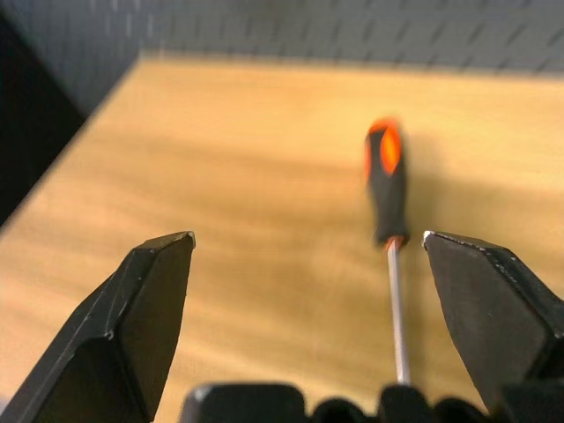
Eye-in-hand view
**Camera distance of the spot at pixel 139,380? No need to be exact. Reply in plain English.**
The range from the camera to the spot at pixel 139,380 is 0.07 meters.

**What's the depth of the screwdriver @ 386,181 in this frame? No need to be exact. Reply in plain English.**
The z-distance from the camera to the screwdriver @ 386,181 is 0.20 meters.

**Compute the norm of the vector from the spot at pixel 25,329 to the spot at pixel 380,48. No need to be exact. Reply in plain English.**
The straight-line distance between the spot at pixel 25,329 and the spot at pixel 380,48 is 0.31 meters.

